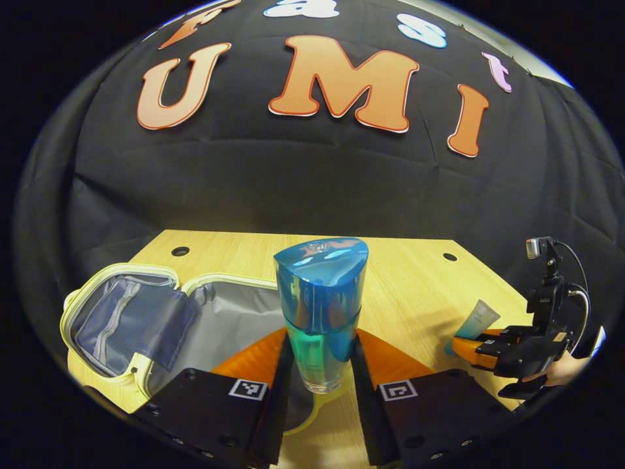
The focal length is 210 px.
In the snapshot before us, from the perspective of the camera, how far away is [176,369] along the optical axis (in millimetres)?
189

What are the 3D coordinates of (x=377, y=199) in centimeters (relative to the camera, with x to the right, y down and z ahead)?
(20.5, -12.7, 63.1)

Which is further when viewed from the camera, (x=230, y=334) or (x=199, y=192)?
(x=199, y=192)

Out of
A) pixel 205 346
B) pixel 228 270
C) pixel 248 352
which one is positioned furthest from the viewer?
pixel 228 270

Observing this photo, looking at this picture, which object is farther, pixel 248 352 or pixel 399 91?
pixel 399 91

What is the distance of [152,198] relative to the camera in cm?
55.6

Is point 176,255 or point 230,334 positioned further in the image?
point 176,255

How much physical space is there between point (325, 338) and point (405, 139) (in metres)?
0.621

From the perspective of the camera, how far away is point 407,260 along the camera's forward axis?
1.981 feet

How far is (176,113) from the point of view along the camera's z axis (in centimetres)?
39.8

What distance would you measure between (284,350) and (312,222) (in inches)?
22.71

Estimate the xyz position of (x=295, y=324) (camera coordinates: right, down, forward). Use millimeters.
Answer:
(-9, 48, 91)

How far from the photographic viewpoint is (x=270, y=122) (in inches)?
18.19

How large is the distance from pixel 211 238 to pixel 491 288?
94.3 cm

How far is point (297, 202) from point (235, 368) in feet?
1.877

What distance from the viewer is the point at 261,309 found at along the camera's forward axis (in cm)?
35.8

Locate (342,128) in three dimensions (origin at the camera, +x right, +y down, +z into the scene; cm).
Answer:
(7.5, -32.0, 48.4)

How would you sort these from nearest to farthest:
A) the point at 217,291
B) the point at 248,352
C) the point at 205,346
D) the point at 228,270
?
the point at 248,352
the point at 205,346
the point at 217,291
the point at 228,270

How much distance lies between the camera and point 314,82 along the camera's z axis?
39.3 cm

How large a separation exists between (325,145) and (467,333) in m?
0.583

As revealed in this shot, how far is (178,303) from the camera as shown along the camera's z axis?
273mm

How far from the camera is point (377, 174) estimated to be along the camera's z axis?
1.895ft

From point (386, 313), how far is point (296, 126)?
21.69 inches
